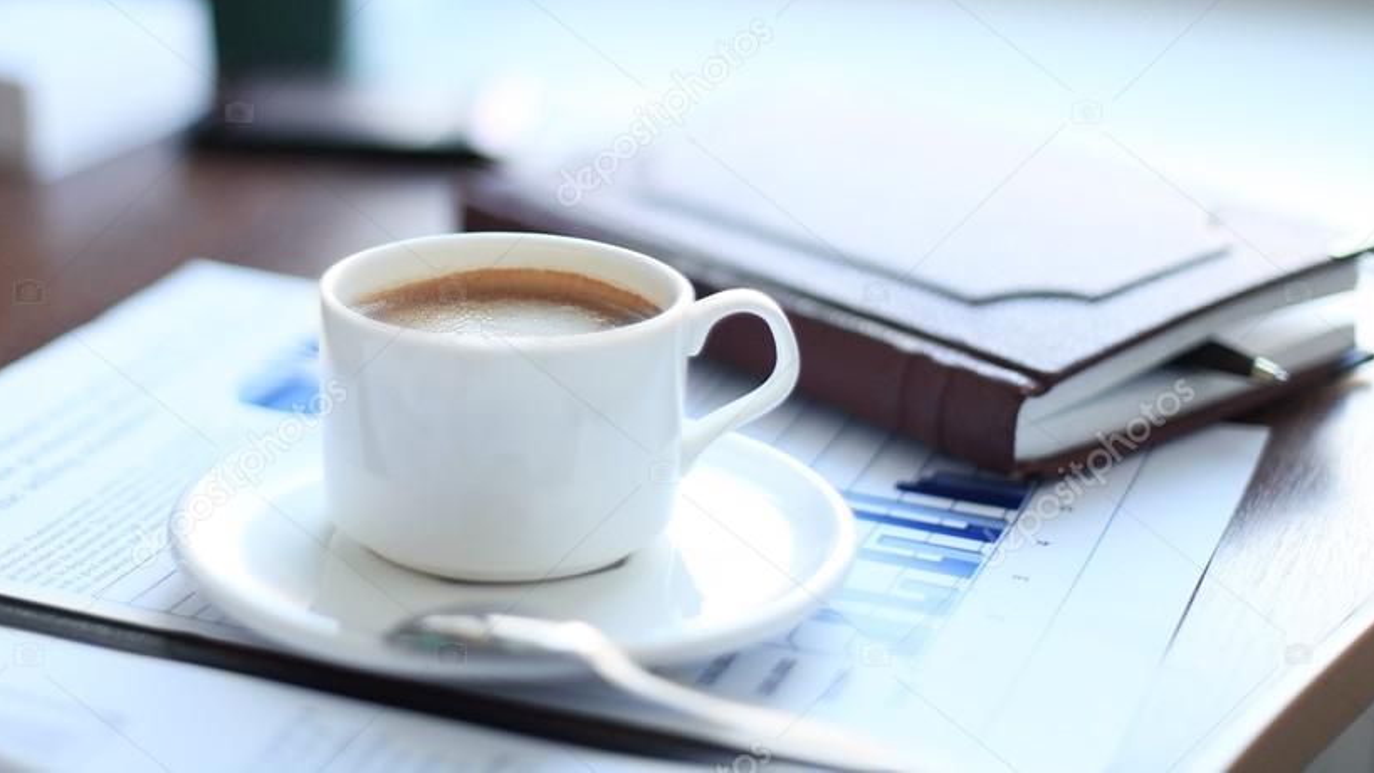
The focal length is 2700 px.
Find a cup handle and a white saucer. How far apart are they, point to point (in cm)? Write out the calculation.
Cup handle: pixel (758, 395), depth ~ 58.1 cm
White saucer: pixel (644, 600), depth ~ 54.4 cm
Gap across the image ~ 4.6 cm
Depth gap = 58.1 - 54.4 = 3.7 cm
Total distance = sqrt(gap across the image**2 + depth gap**2) = sqrt(4.6**2 + 3.7**2) = 5.9 cm
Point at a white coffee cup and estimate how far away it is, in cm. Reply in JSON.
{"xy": [521, 412], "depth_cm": 54.1}
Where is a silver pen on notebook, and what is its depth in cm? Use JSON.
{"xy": [1233, 363], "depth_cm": 64.9}
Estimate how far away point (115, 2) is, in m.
0.873
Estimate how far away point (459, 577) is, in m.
0.550
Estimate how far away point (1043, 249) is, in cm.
67.3
